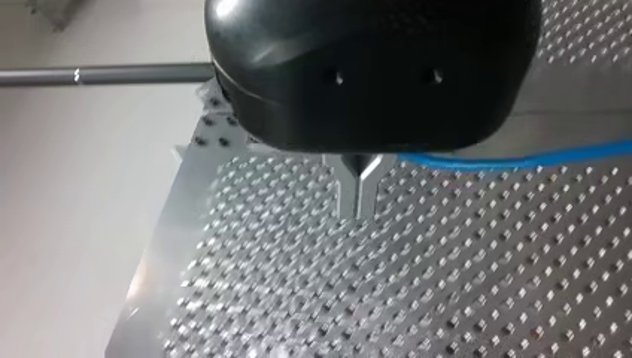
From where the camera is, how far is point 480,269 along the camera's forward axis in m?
0.369

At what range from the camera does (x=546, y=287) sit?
351 mm

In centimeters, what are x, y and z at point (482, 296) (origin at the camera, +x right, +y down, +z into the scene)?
(12.7, 8.1, 35.8)

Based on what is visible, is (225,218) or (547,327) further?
(225,218)

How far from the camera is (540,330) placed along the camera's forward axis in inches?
13.30

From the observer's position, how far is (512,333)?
13.33 inches

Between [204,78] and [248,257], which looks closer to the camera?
[248,257]

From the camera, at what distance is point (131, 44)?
58.92 inches

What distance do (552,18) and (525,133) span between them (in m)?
0.168

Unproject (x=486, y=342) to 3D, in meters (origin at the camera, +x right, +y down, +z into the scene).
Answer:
(0.123, 0.111, 0.339)

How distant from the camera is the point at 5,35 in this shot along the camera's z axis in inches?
67.39

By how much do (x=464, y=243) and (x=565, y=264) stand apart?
0.077 metres

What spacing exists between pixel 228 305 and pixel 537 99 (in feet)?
1.163

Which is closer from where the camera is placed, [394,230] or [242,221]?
[394,230]

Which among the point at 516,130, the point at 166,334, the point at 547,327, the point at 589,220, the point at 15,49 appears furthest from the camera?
the point at 15,49

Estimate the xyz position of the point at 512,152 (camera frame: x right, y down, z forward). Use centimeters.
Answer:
(17.7, -3.7, 42.1)

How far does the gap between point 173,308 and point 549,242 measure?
32.7 cm

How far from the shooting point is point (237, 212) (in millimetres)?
451

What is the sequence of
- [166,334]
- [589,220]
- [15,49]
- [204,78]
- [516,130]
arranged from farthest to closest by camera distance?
[15,49] → [204,78] → [516,130] → [166,334] → [589,220]

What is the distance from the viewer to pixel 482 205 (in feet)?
1.310

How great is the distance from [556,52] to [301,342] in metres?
0.390

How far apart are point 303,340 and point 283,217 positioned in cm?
12.0

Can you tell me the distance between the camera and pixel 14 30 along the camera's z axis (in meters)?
1.717
